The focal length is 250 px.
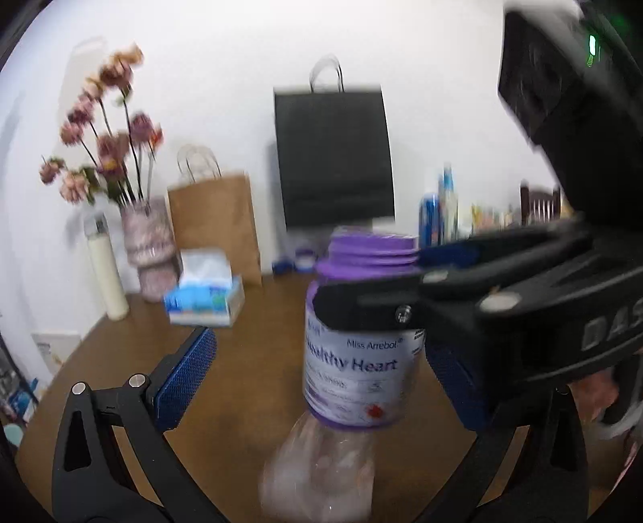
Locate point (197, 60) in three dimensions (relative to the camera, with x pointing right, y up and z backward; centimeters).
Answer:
(-33.5, 53.2, -45.2)

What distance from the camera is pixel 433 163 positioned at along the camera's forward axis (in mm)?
697

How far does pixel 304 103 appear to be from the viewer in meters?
0.464

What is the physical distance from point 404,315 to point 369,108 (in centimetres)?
54.8

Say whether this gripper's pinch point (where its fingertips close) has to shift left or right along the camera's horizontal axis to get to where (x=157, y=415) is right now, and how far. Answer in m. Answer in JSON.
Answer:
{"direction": "left", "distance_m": 0.053}

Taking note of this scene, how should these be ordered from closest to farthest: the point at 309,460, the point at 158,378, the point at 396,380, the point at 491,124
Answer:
the point at 158,378
the point at 396,380
the point at 309,460
the point at 491,124

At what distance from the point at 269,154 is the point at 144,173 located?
348mm

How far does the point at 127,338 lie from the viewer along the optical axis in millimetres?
341

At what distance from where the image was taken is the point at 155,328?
0.387 m

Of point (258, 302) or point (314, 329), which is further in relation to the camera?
point (258, 302)

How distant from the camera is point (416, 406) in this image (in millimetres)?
215

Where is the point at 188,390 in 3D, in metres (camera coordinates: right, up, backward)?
(-0.053, -0.054, -0.079)

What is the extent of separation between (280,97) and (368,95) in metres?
0.197

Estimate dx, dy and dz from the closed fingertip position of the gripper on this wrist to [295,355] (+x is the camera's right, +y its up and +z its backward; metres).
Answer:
(-0.034, -0.103, -0.194)

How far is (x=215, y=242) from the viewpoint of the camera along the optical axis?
1.793 ft

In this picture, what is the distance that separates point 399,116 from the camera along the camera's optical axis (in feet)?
2.072

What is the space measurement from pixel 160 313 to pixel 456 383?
0.547 metres

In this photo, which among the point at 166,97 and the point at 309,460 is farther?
the point at 166,97

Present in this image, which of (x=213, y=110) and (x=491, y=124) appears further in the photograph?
(x=491, y=124)

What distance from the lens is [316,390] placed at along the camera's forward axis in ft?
0.343

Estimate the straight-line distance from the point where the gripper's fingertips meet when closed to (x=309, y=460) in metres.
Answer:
0.149

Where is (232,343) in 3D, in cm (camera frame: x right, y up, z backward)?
(-13.7, -13.7, -35.4)

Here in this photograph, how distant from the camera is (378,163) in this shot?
0.515 m

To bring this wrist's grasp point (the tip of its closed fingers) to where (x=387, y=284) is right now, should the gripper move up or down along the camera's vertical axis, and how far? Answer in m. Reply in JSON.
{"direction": "up", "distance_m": 0.026}

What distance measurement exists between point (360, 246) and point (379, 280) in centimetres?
2.6

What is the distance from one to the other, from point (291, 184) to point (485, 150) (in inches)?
30.10

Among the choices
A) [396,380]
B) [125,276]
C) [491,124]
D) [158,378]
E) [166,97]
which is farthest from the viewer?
[491,124]
